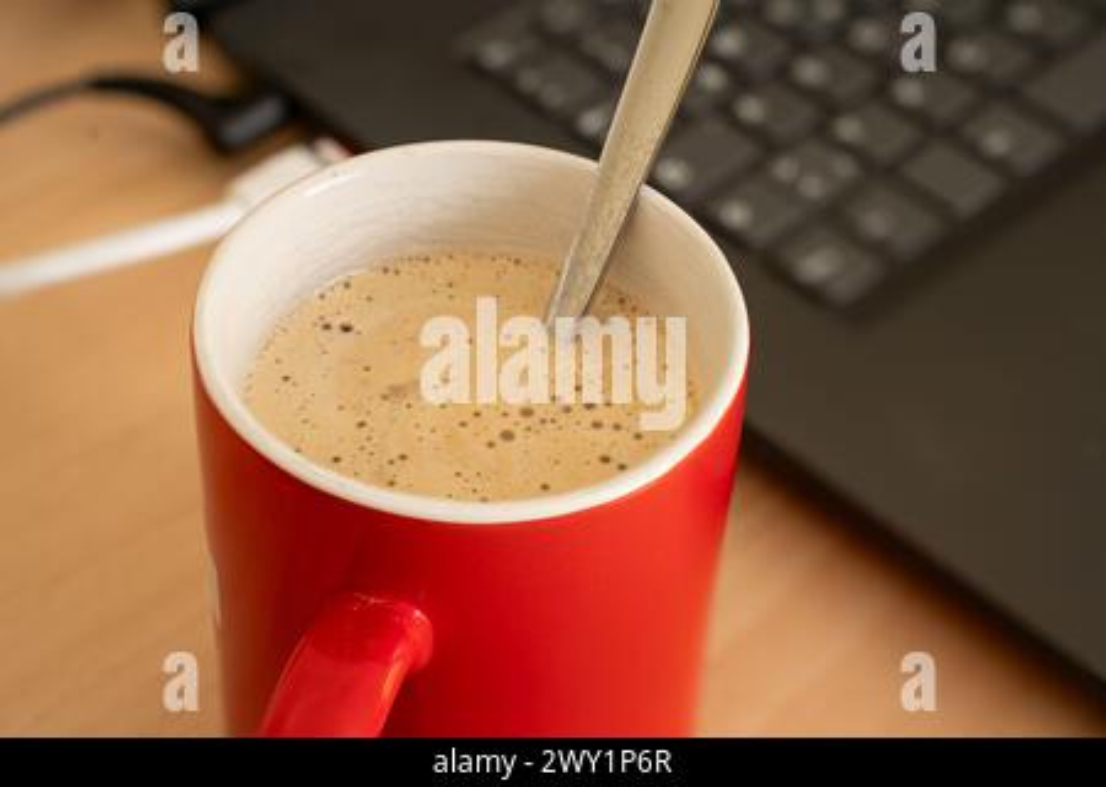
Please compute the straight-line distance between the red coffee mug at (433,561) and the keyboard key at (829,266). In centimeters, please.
Close to 16.3 cm.
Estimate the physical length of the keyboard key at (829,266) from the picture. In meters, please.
I make the keyboard key at (829,266) about 0.019 m.
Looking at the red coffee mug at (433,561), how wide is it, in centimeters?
8.5 cm, roughly.
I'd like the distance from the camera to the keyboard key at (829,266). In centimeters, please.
Roughly 49.5 cm.
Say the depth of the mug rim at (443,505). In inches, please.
Somewhere near 13.8 in.
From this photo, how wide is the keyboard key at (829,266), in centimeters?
Approximately 1.3 cm.
